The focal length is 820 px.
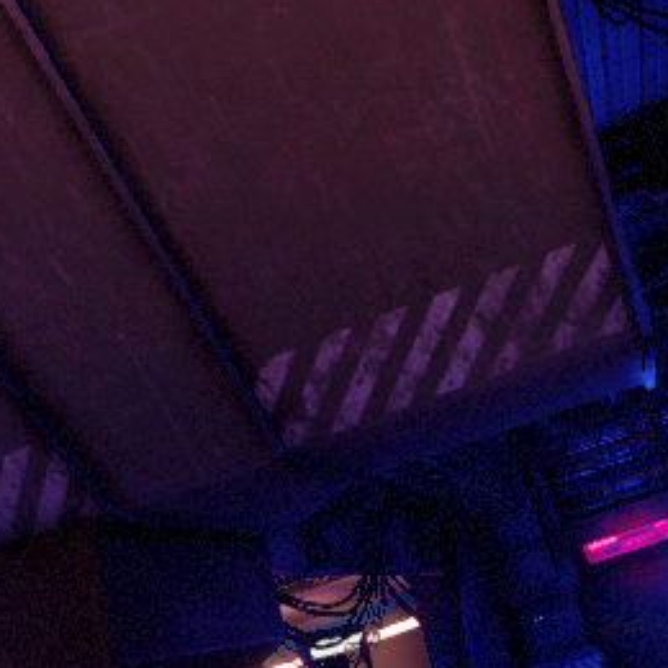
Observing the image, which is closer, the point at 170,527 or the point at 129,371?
the point at 129,371

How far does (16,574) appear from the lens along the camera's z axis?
6931 mm

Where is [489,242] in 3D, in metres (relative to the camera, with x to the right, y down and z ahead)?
(1.08, -0.60, 5.50)

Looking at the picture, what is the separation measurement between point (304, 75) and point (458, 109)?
3.07 feet

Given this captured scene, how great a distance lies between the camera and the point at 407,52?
5052 mm

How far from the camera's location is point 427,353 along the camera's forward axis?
591 cm

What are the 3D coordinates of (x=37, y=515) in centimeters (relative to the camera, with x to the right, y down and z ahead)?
(-217, 142, 689)

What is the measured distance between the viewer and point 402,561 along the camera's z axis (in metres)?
26.8

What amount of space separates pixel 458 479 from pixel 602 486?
13.7 m

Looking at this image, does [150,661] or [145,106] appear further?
[150,661]

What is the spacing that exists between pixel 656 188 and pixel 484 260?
845 centimetres

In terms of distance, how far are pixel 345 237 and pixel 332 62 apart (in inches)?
42.7

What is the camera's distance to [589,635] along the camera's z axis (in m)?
31.8

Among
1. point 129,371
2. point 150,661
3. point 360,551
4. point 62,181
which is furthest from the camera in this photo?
point 360,551

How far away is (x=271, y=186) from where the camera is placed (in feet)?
18.1

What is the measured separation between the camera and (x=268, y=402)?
6.23 metres

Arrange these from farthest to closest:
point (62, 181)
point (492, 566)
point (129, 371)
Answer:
point (492, 566), point (129, 371), point (62, 181)

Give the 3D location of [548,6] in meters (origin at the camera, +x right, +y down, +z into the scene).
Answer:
(1.28, -1.90, 4.77)

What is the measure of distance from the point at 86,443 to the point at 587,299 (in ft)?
12.5

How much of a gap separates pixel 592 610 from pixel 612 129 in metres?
25.0

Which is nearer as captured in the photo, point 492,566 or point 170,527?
point 170,527

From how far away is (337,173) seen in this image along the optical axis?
5.43 m

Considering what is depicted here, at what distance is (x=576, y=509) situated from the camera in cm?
3271
